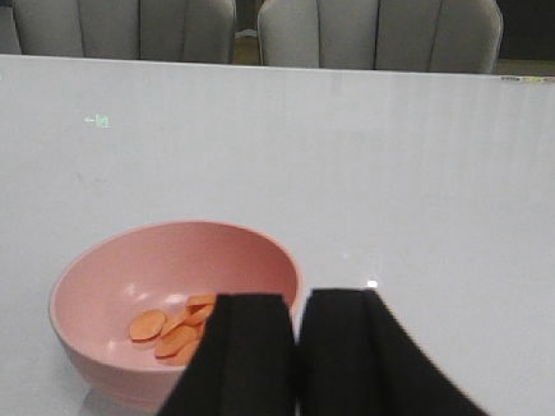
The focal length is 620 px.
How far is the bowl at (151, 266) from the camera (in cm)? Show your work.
True size ≈ 13.1 cm
Edges: (74, 364), (257, 232)
Size in the image = √((257 − 74)² + (364 − 232)²) = 226 px
Distance = focal length × true size / size in the image = 620 × 13.1 / 226 = 35.9 cm
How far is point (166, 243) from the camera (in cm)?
39.1
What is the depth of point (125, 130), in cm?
68.5
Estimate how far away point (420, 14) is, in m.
1.190
